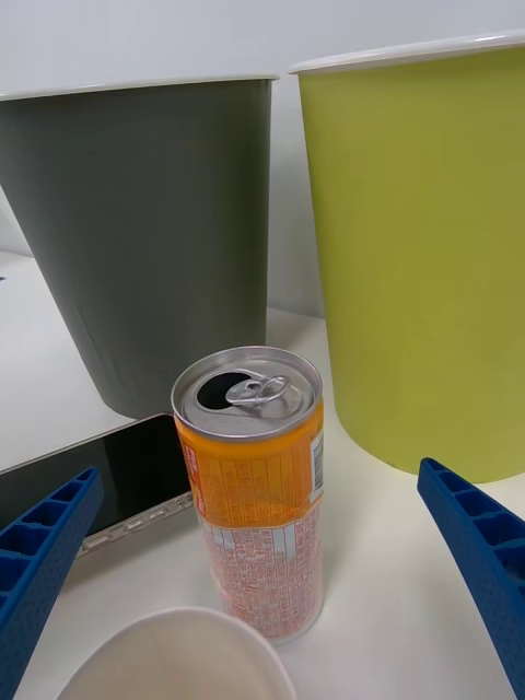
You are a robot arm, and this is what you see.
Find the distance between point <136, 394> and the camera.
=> 0.328 m
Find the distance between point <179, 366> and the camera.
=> 0.313 m
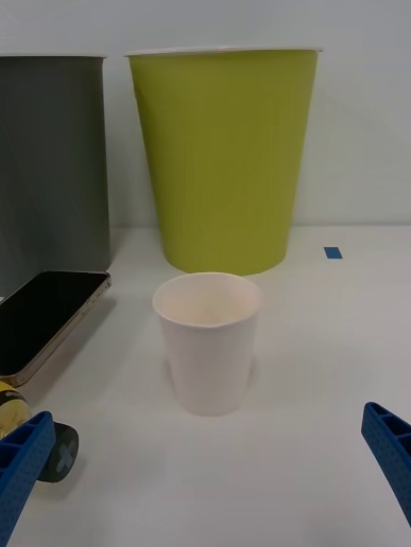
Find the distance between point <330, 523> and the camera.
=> 0.211 m
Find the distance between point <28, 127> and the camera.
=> 0.370 m
